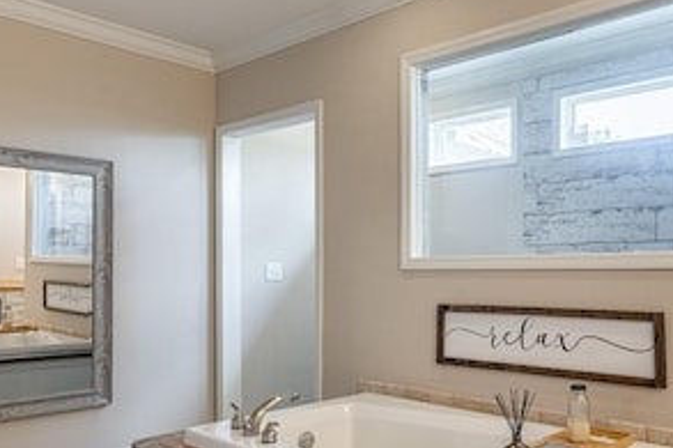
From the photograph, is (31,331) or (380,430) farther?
(31,331)

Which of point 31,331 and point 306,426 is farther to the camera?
point 31,331

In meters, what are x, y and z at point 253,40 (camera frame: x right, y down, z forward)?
(-0.43, -1.05, 4.04)

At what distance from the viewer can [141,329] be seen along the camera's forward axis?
405cm

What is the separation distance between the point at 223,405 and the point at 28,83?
6.84 feet

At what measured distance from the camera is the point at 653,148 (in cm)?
283

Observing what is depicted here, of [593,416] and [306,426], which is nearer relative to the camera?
[593,416]

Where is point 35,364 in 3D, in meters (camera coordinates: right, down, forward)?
(-1.51, 0.75, 3.72)

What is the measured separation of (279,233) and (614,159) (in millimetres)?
2418

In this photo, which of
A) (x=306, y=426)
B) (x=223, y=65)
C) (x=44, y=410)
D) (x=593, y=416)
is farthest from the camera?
(x=223, y=65)

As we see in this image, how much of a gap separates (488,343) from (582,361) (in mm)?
452

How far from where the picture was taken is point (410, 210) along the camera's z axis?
3.08m

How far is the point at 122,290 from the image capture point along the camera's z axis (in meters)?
4.01

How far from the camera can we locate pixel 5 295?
12.0 ft

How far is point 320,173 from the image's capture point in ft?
11.7

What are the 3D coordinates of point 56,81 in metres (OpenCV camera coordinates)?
(-1.41, -0.73, 3.87)

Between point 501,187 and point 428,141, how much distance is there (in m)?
0.45

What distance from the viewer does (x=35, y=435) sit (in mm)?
3688

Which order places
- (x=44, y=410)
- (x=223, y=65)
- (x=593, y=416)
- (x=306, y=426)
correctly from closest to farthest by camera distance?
(x=593, y=416), (x=306, y=426), (x=44, y=410), (x=223, y=65)

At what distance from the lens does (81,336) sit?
3855 millimetres

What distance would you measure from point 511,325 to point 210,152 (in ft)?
8.24

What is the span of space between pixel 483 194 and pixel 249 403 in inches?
89.6

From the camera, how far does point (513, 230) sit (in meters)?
3.00
